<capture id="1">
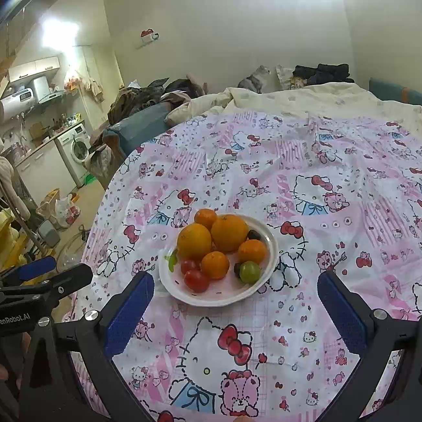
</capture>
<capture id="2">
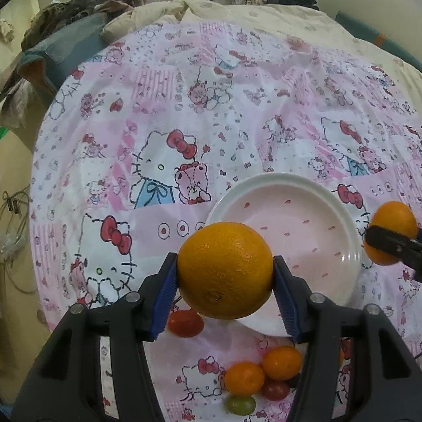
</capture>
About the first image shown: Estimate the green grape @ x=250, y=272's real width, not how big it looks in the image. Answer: ~1.2 in
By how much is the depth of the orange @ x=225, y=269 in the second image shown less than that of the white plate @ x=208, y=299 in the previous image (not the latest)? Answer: 6.8 in
